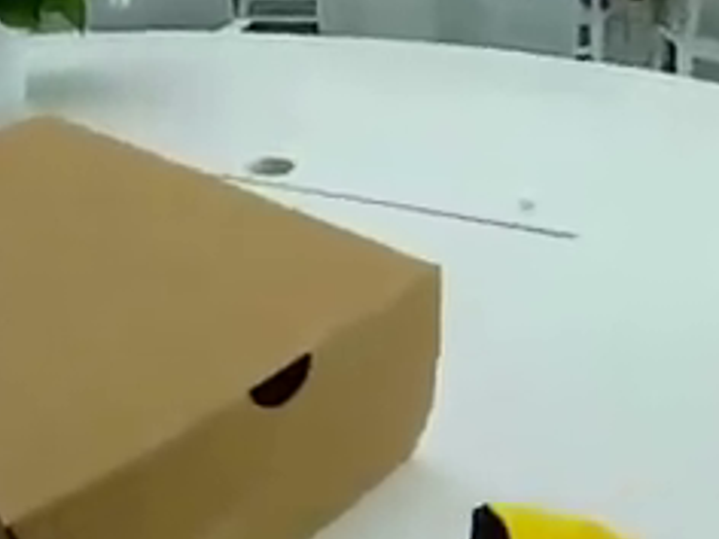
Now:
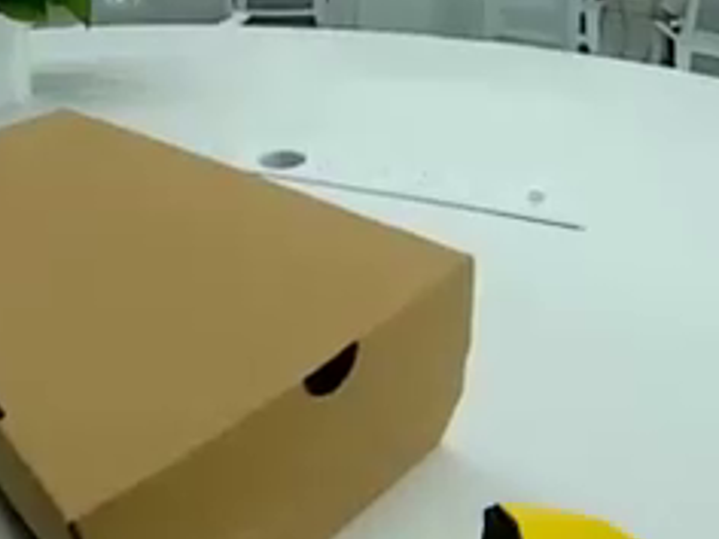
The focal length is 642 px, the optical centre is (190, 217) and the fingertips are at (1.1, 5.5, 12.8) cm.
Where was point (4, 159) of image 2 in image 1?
out of view
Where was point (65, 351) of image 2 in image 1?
[20, 356]
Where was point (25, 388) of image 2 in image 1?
out of view
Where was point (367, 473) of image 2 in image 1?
[334, 482]
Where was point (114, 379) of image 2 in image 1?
[65, 385]
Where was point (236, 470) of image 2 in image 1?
[193, 477]
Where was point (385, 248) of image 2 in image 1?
[352, 256]
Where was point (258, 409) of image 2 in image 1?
[206, 418]
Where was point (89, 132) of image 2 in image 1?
[66, 138]
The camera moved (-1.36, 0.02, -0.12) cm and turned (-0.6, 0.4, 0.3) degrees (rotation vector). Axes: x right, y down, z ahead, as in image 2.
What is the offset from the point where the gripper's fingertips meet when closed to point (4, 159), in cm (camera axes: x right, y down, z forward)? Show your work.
Same point in image 1: out of view, so can't triangulate
Depth by eye ≈ 34.1 cm
Right of the camera ≈ -10.2 cm
Down from the camera ≈ -3.2 cm
From the fingertips = (right, down, depth) − fingertips = (-10.2, -3.2, 34.1) − (1.1, 5.5, 12.8) = (-11.3, -8.7, 21.3) cm
Between the fingers? no
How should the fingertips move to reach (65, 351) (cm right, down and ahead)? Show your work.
Same point in image 1: (20, 356)
Lens distortion: small
Without the rotation = (20, 356) rotated by (0.6, -0.4, -0.3) degrees = (16, 350)
Disparity in x = 16 − 65 = -49 px
Pixels from centre = 16 − 190 = -174 px
Depth = (focal length × move right − pixels from centre × move ahead) / disparity = (642 × (-1.36) − (-174) × (-0.12)) / (-49) = (-873.12 − 20.88) / (-49) = -894 / (-49) = 18.2 cm
Right of the camera = (x − centre x) × depth / focal length = (65 − 190) × 18.2 / 642 = -3.5 cm
Down from the camera = (y − centre y) × depth / focal length = (351 − 217) × 18.2 / 642 = 3.8 cm
From the fingertips = (right, down, depth) − fingertips = (-3.5, 3.8, 18.2) − (1.1, 5.5, 12.8) = (-4.6, -1.7, 5.4) cm
Between the fingers? no
